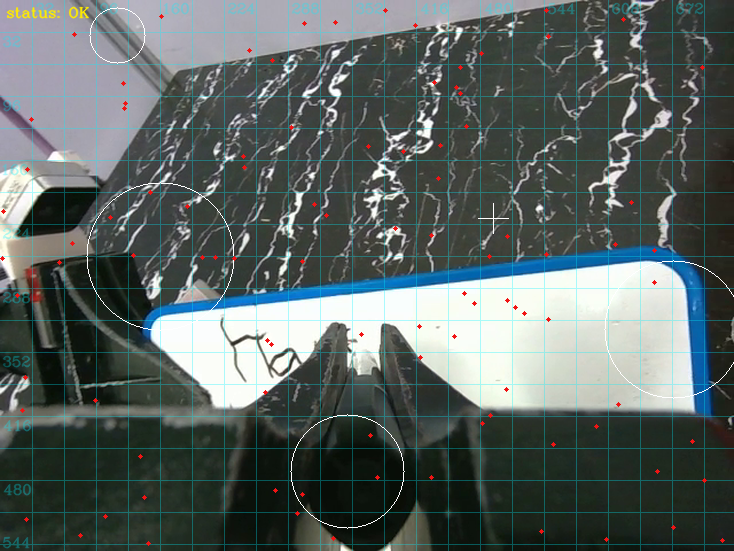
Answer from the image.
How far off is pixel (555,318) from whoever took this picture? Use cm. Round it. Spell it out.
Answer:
twenty centimetres
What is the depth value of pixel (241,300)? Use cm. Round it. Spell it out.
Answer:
twenty-six centimetres
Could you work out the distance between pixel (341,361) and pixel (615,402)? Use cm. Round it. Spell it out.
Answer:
fifteen centimetres
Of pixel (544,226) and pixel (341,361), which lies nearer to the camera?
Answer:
pixel (341,361)
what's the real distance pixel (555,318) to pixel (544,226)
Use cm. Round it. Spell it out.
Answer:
twenty centimetres
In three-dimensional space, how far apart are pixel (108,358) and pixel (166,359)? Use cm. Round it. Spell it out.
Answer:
four centimetres
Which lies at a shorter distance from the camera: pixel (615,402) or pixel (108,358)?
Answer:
pixel (615,402)
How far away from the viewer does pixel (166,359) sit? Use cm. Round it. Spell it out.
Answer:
twenty-eight centimetres
